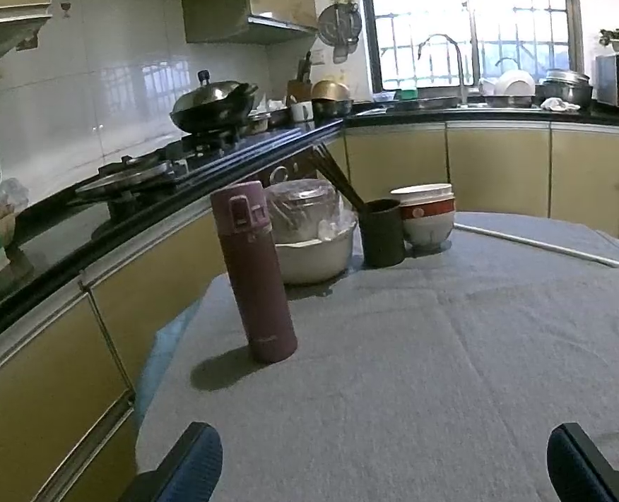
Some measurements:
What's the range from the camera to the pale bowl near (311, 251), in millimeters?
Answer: ~688 millimeters
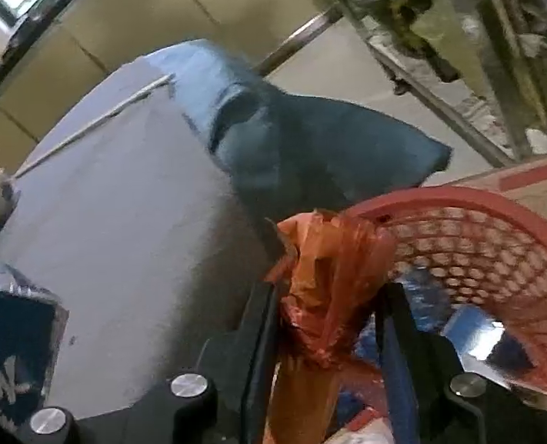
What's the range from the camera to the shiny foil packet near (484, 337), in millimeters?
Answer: ~290 millimeters
